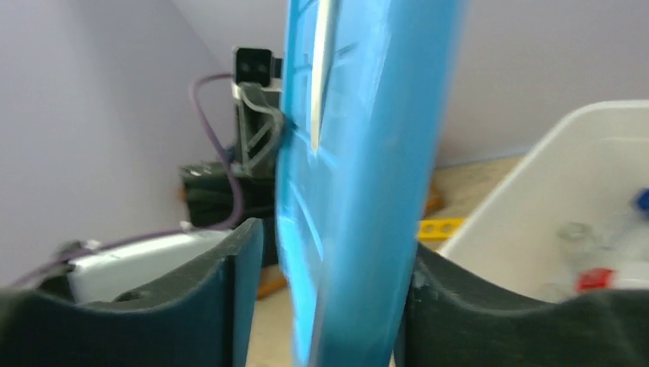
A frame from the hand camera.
In this picture, how far from the camera is the spot at (283, 284)?
(a) 87.2 centimetres
(b) 55.8 centimetres
=> a
What is the depth value of the spot at (497, 184)?
(a) 73.0 centimetres
(b) 44.9 centimetres
(c) 118.7 centimetres
(d) 27.7 centimetres
=> a
Does the spot at (561, 253) appear closer to the camera than the spot at (10, 114) in this picture?
(a) Yes
(b) No
=> a
Which object, the spot at (197, 290) or the spot at (534, 202), has more distance to the camera?
(a) the spot at (534, 202)
(b) the spot at (197, 290)
=> a
What's the camera's distance to the spot at (614, 269)?
(a) 45.0 centimetres
(b) 163.5 centimetres
(c) 23.6 centimetres
(d) 85.8 centimetres
=> a
What's the distance between the spot at (534, 202) and the spot at (497, 184)?
(a) 14.4 centimetres
(b) 7.9 centimetres
(c) 4.3 centimetres
(d) 26.5 centimetres
=> d
